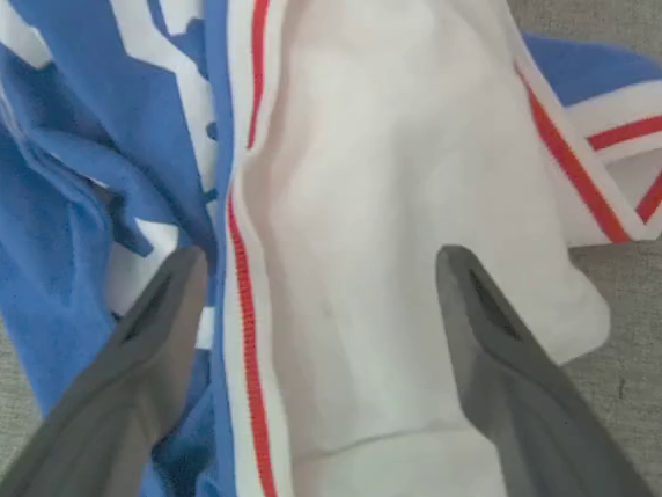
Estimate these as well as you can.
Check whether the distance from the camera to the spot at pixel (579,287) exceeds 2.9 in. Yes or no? yes
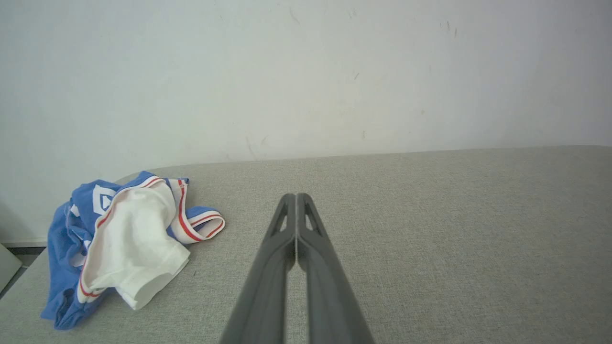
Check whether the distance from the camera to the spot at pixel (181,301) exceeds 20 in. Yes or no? no
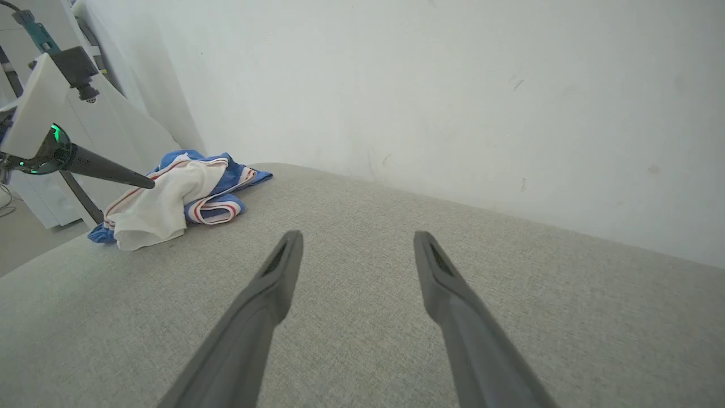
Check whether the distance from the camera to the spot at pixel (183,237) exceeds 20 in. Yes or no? no
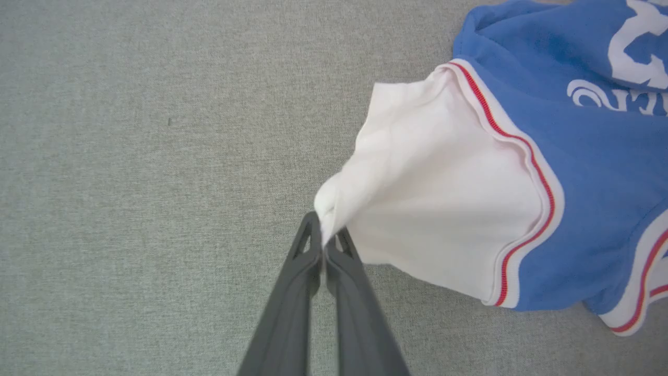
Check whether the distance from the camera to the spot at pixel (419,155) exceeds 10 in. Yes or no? no
